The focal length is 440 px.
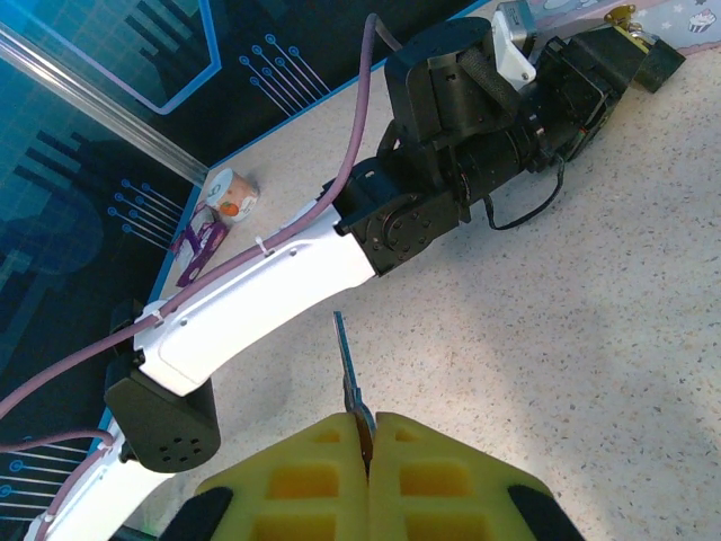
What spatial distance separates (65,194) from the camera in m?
0.841

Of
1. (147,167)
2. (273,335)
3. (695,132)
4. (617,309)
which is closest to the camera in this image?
(617,309)

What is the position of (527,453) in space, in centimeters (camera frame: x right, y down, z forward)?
(11.7, 12.6, 31.0)

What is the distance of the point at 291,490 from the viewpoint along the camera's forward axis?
73 mm

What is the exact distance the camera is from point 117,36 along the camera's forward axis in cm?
78.5

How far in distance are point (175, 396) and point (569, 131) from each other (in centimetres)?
34.9

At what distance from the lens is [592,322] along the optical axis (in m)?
0.322

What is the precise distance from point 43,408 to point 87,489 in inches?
19.66

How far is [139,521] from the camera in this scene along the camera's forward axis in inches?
22.51

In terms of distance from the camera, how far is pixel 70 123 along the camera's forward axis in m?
0.873

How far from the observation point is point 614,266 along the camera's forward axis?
1.083 ft

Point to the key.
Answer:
[346, 361]

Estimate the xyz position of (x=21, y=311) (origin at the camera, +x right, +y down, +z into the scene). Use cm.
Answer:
(-58.6, 6.3, 75.1)

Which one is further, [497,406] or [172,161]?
[172,161]

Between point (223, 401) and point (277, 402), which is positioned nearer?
point (277, 402)

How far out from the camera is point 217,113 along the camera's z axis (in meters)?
0.909

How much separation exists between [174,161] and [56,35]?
304mm

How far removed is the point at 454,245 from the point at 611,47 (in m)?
0.204
